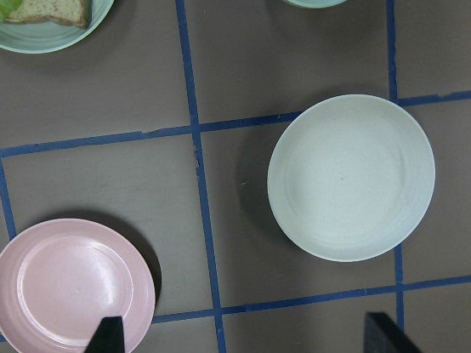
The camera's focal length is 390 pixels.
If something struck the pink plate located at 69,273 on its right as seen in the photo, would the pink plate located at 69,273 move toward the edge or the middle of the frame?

the edge

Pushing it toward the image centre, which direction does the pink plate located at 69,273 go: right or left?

right

